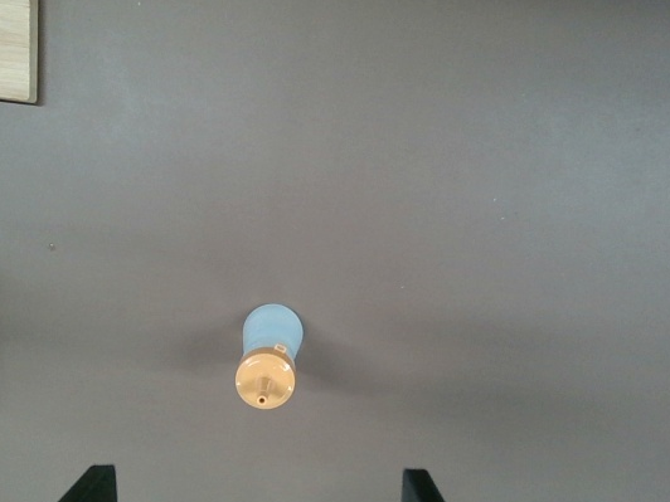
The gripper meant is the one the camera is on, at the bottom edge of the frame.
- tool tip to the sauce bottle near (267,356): 10.4 inches
